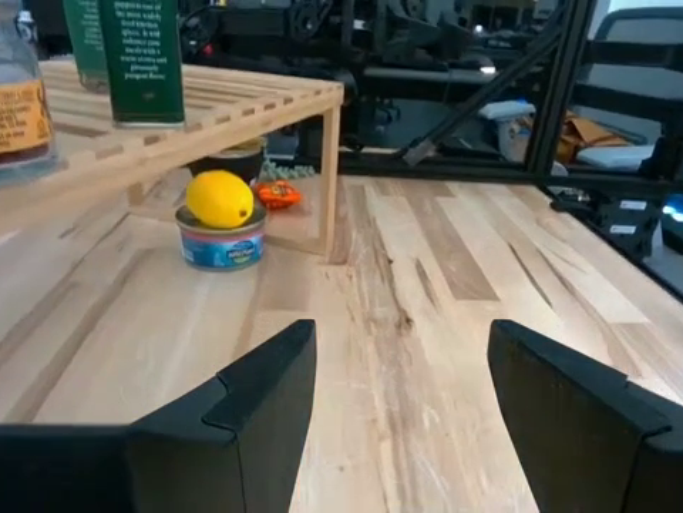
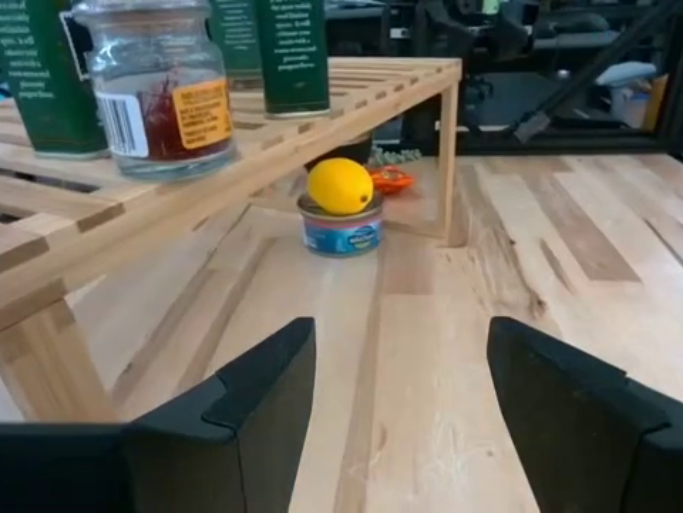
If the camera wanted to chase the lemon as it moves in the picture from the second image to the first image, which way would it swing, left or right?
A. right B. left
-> B
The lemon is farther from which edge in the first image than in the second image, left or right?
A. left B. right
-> B
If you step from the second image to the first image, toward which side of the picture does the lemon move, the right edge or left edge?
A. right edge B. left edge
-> B
